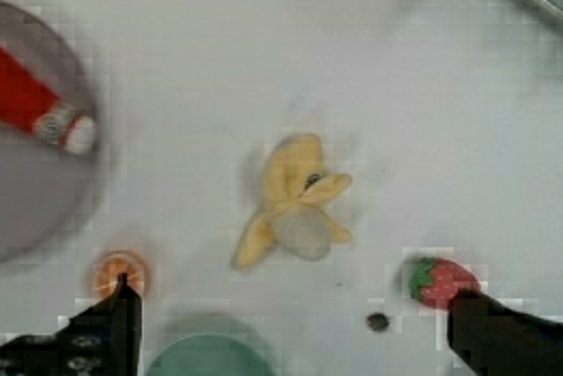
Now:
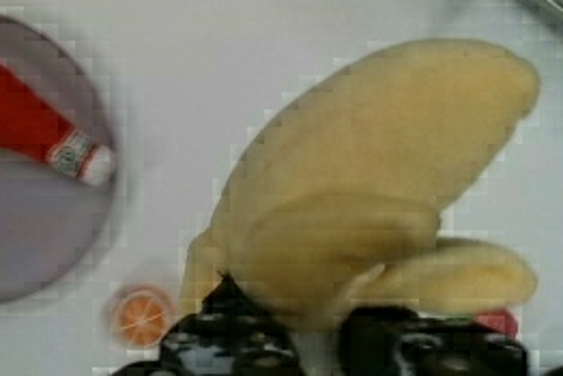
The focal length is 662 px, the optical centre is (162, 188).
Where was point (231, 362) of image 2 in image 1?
on the gripper
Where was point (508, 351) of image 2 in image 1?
on the gripper
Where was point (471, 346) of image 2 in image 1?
on the gripper
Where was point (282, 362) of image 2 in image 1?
on the gripper
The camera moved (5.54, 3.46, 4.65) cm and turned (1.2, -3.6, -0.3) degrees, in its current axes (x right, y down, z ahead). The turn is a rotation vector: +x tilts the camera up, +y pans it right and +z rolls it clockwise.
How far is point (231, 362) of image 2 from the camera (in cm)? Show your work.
Same point in image 1: it moves with the camera, so can't triangulate
Estimated depth: about 11.4 cm
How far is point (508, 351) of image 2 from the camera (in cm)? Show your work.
Same point in image 1: it moves with the camera, so can't triangulate
Estimated depth: about 11.7 cm
